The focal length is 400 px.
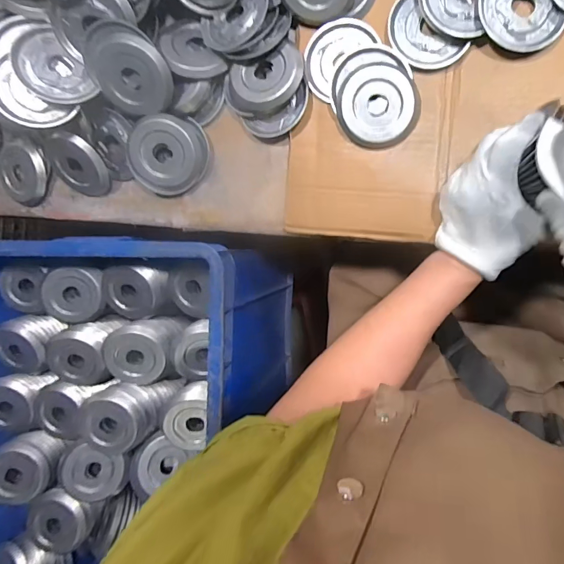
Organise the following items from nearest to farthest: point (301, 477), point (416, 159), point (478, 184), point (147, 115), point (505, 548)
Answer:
point (505, 548) < point (301, 477) < point (478, 184) < point (416, 159) < point (147, 115)

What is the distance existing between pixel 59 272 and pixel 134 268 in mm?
110

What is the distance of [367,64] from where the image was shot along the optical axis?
379 millimetres

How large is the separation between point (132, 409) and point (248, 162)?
0.360m

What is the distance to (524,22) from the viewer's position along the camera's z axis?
319mm

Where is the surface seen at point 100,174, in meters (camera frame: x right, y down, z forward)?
(-0.218, -0.138, 0.520)

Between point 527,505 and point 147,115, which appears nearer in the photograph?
point 527,505

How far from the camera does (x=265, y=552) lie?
0.221 metres

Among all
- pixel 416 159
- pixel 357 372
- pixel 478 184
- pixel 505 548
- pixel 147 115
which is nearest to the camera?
pixel 505 548

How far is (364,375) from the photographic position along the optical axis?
0.352 m

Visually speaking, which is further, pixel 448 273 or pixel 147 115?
pixel 147 115

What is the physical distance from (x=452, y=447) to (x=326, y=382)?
0.127m

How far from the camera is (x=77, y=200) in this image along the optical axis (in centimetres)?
57.4

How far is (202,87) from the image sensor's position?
452mm

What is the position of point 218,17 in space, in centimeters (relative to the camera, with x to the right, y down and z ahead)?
(-6.8, -29.6, 42.3)

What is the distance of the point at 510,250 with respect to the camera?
12.70 inches

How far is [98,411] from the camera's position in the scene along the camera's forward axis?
1.943 feet

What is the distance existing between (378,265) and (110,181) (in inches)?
14.83

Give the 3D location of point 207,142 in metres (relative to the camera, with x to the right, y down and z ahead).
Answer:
(-0.085, -0.171, 0.477)

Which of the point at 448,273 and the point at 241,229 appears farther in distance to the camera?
the point at 241,229

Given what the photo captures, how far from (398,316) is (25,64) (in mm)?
480

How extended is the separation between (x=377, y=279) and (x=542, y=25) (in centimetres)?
35.5

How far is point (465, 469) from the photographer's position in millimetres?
233
